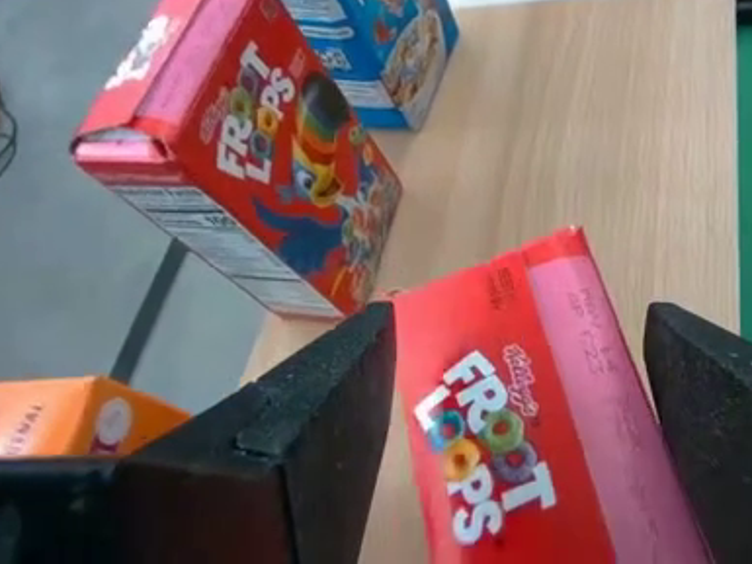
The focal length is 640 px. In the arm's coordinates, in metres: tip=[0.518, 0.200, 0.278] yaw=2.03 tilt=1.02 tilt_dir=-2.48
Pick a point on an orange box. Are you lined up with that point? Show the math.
Orange box: pixel (20, 418)
Going straight down, the gripper lands at: (524, 330)
Gap right in the image ≈ -0.110 m
Gap up in the image ≈ -0.005 m
Image right, in the arm's axes = (cos(yaw), sin(yaw)) = (cos(2.03), sin(2.03)) = (-0.443, 0.896)
Image up, in the arm's axes = (-sin(yaw), cos(yaw)) = (-0.896, -0.443)
Move = gap right × image right + gap up × image up = -0.110 × (-0.443, 0.896) + (-0.005) × (-0.896, -0.443) = (0.053, -0.096) m
Target = tip + move = (0.518, 0.200) + (0.053, -0.096) = (0.571, 0.104) m
Distance to move = √(0.053² + (-0.096)²) = 0.110 m
Lined up (within 0.02 m)? 0.110 ≥ 0.02, so no
